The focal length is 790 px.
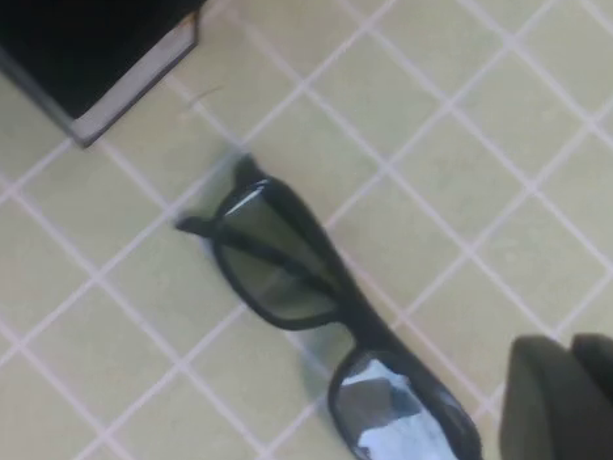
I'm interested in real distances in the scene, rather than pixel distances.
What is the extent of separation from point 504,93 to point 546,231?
6.3cm

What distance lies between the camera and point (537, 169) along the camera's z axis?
35.3 centimetres

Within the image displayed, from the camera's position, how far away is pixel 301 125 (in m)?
0.340

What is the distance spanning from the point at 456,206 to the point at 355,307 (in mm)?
66

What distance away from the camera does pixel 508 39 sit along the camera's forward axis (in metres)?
0.366

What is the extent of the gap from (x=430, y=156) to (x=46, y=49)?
16.2cm

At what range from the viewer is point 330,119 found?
0.342 metres

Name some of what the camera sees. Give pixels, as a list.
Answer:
- glasses [364, 324]

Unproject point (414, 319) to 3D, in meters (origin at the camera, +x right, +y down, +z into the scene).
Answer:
(0.045, 0.037, 0.332)

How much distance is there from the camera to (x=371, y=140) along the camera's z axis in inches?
13.51

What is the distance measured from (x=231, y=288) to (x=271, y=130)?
70mm

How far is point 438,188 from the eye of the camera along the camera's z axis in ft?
1.128

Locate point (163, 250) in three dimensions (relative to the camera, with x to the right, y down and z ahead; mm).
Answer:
(-58, 8, 320)

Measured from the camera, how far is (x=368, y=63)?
1.148 feet

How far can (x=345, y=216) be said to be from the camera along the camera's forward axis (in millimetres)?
335
